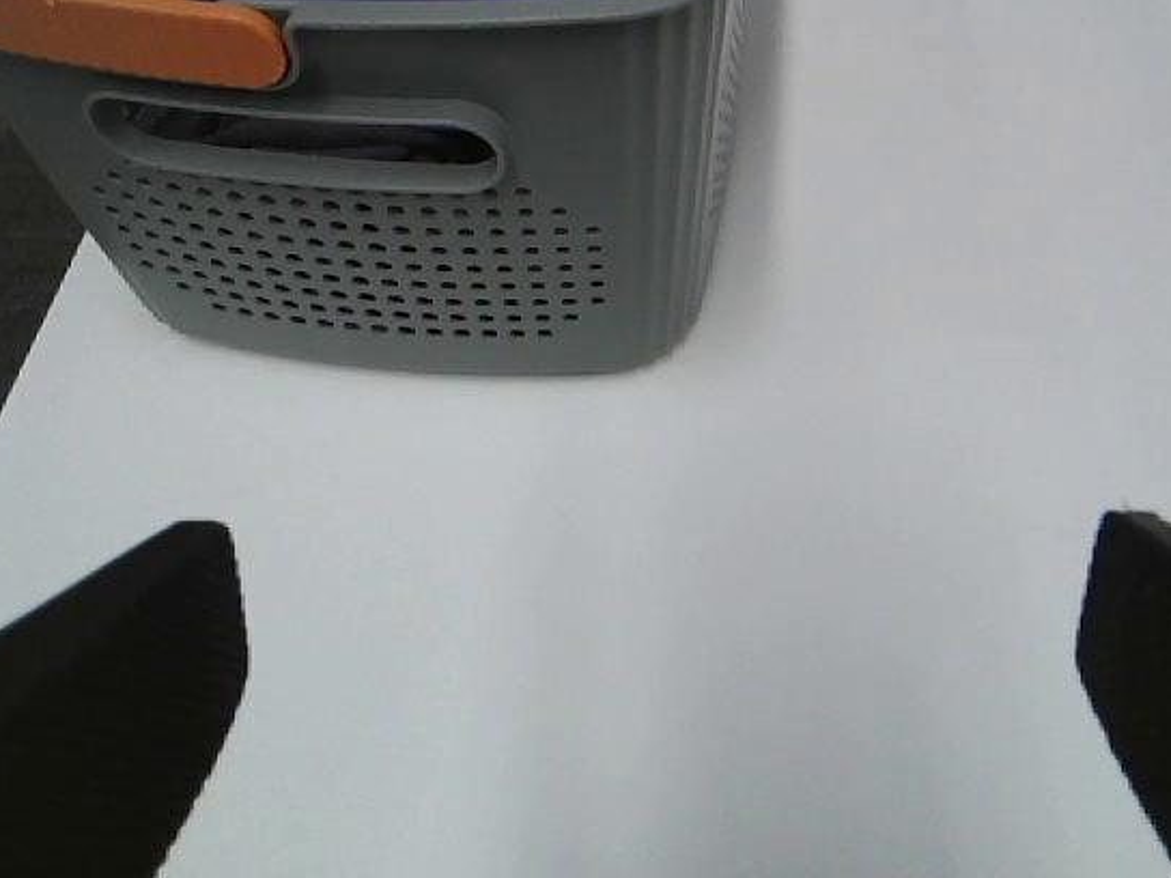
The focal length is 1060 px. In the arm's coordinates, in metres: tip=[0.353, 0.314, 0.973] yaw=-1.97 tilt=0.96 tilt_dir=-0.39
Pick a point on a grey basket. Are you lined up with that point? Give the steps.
Grey basket: pixel (410, 255)
Spot straight below the gripper: (653, 875)
Error right in the picture ≈ -0.082 m
Error up in the picture ≈ 0.174 m
Picture right, in the arm's axes = (cos(yaw), sin(yaw)) = (cos(-1.97), sin(-1.97)) = (-0.389, -0.921)
Picture up, in the arm's axes = (-sin(yaw), cos(yaw)) = (0.921, -0.389)
Move = error right × picture right + error up × picture up = -0.082 × (-0.389, -0.921) + 0.174 × (0.921, -0.389) = (0.192, 0.008) m
New position = tip + move = (0.353, 0.314) + (0.192, 0.008) = (0.545, 0.322) m
Length of the move = √(0.192² + 0.008²) = 0.192 m
Lined up (within 0.02 m)? 0.192 ≥ 0.02, so no
